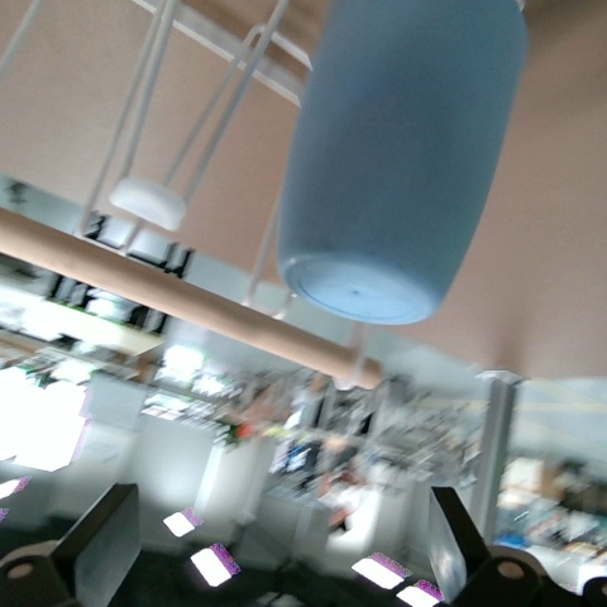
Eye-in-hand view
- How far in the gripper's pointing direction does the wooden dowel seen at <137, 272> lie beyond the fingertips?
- About 1.4 cm
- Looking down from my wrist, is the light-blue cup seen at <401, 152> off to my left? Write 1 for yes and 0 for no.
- 0
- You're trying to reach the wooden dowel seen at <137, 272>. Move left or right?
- Left
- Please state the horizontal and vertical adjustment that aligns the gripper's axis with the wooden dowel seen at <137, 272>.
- 5.3 cm left, 7.4 cm up
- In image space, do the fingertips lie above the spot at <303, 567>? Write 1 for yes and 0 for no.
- 1
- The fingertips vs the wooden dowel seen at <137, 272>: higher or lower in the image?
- Lower
